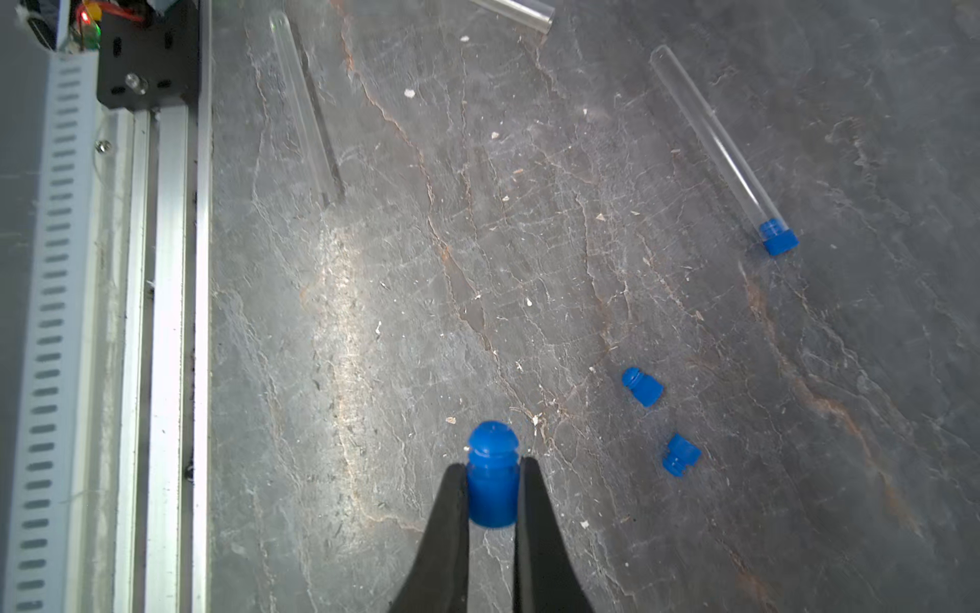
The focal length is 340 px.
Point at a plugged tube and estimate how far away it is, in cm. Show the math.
Pixel: (721, 143)
Endpoints: (654, 50), (786, 251)
Size in pixels = √((786 - 654)² + (251 - 50)²) = 240 px
True size ≈ 16.6 cm
Depth = focal length · true size / size in pixels = 340 · 16.6 / 240 = 23.5 cm
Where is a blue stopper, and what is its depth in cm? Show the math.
Pixel: (492, 477)
Endpoints: (466, 474), (519, 474)
Size in pixels = 519 - 466 = 53 px
True size ≈ 1.4 cm
Depth = focal length · true size / size in pixels = 340 · 1.4 / 53 = 9.0 cm
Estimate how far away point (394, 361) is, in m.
0.230
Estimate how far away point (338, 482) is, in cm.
21.9
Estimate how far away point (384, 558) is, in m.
0.212
